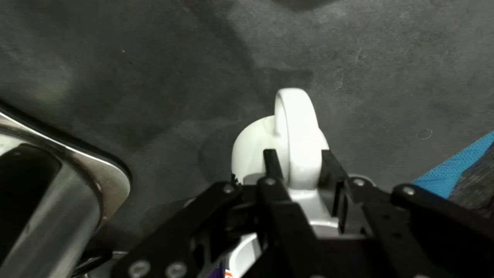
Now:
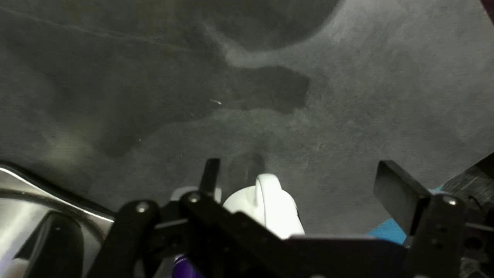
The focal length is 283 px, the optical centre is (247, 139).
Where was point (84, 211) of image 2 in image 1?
[67, 147]
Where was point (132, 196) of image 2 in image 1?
[124, 131]
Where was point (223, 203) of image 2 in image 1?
[235, 140]
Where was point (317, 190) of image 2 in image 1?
[354, 122]
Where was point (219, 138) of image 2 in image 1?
[224, 46]
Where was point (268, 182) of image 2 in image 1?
[293, 99]
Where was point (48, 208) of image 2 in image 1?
[19, 141]
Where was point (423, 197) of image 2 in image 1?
on the gripper
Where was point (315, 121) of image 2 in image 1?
[354, 14]
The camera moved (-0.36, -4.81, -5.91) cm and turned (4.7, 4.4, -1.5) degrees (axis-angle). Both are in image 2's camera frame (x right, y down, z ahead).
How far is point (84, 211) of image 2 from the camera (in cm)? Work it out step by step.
Match in image 1: (67, 147)
Lens distortion: small
Without the rotation = (67, 147) rotated by (-4.7, -4.4, 1.5) degrees = (33, 166)
Parallax in x = 33 − 84 = -51 px
Pixels from centre = 33 − 247 = -214 px
Depth = (focal length × move right − pixels from centre × move ahead) ÷ parallax = (283 × (-0.36) − (-214) × (-5.91)) ÷ (-51) = (-101.88 − 1264.74) ÷ (-51) = -1366.62 ÷ (-51) = 26.8 cm
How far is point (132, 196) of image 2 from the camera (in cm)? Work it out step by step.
Match in image 1: (124, 131)
Lens distortion: small
Without the rotation = (124, 131) rotated by (-4.7, -4.4, 1.5) degrees = (97, 151)
Parallax in y = 151 − 196 = -45 px
Pixels from centre = 151 − 139 = 12 px
Depth = (focal length × move down − pixels from centre × move ahead) ÷ parallax = (283 × (-4.81) − 12 × (-5.91)) ÷ (-45) = (-1361.23 − (-70.92)) ÷ (-45) = -1290.31 ÷ (-45) = 28.7 cm
